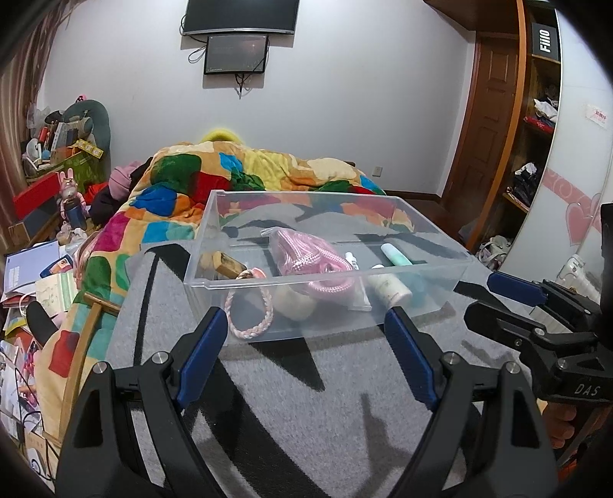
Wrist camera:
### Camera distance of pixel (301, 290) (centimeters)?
15.2 centimeters.

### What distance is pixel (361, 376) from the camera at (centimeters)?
16.3 centimeters.

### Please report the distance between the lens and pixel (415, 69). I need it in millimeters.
1404 millimeters.

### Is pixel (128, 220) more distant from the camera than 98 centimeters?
No.

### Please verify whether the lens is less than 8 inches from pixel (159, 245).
No.

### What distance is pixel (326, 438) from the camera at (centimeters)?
11.9 centimeters.

